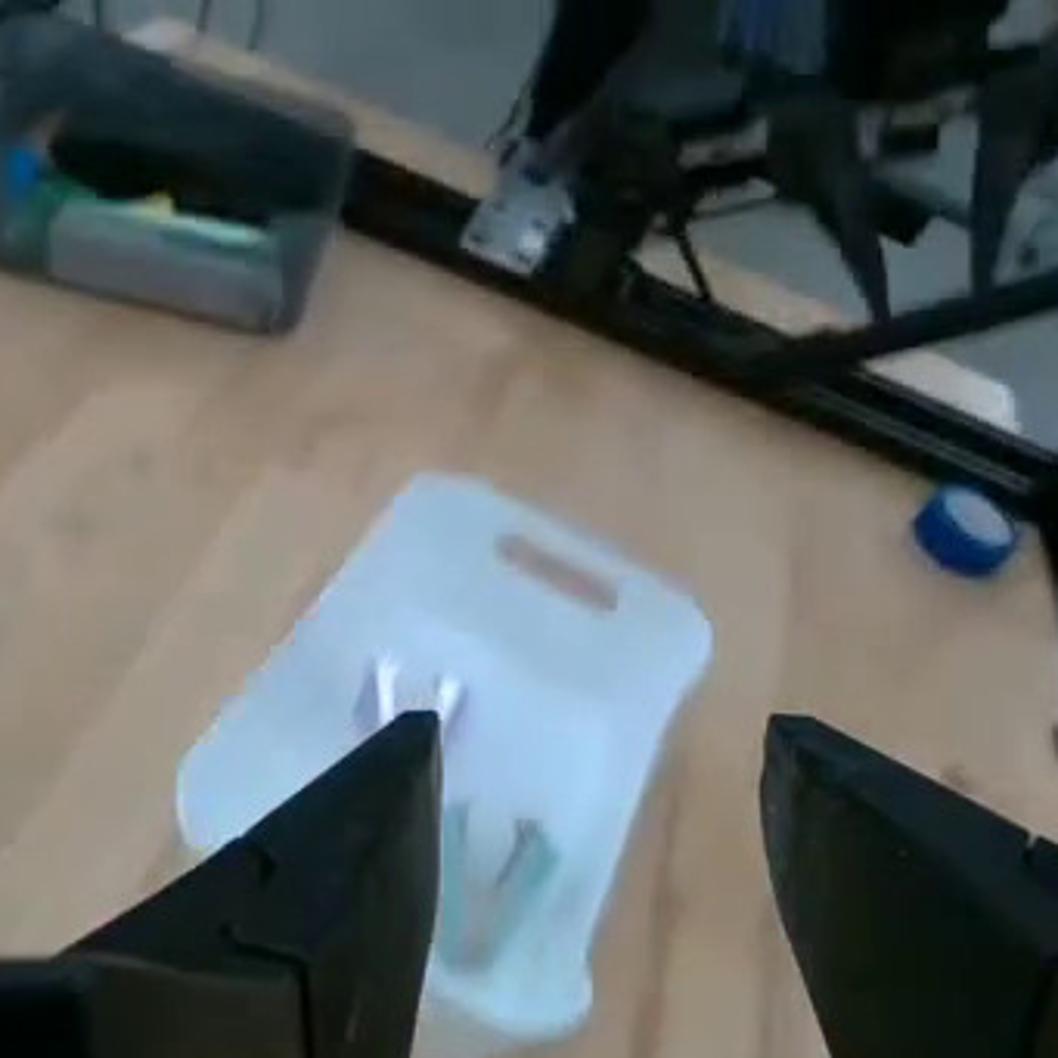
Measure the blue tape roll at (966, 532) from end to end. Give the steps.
Actual span ≈ 6.0 cm
Edges: (931, 498), (1001, 568)
Span in the image = √((1001 − 931)² + (568 − 498)²) = 99 px
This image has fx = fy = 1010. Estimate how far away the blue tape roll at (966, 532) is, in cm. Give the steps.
Depth = focal length × actual span ÷ span in the image = 1010 × 6.0 ÷ 99 = 61.2 cm
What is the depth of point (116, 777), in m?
0.376
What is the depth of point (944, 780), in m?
0.505
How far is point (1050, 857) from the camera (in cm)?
7.2
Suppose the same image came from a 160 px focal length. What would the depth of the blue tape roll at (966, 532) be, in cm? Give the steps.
Depth = focal length × actual span ÷ span in the image = 160 × 6.0 ÷ 99 = 9.7 cm
